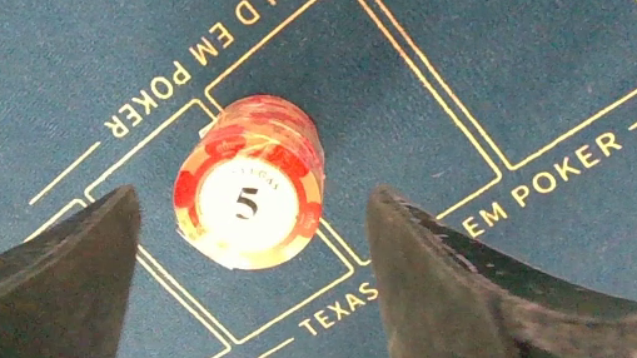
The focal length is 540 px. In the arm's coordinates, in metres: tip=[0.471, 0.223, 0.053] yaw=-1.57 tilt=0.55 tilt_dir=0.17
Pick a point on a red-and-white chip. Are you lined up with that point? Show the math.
Red-and-white chip: pixel (250, 173)
Where the gripper would land: (251, 195)
Offset right in the image ≈ 0.000 m
Offset up in the image ≈ 0.010 m
Image right, in the arm's axes = (cos(yaw), sin(yaw)) = (cos(-1.57), sin(-1.57)) = (0.001, -1.000)
Image up, in the arm's axes = (-sin(yaw), cos(yaw)) = (1.000, 0.001)
Move = offset right * image right + offset up * image up = 0.000 * (0.001, -1.000) + 0.010 * (1.000, 0.001) = (0.010, 0.000) m
Target = tip + move = (0.471, 0.223) + (0.010, 0.000) = (0.481, 0.223) m
Length of the move = sqrt(0.010^2 + 0.000^2) = 0.010 m
Lined up (within 0.02 m)? 0.010 < 0.02, so yes
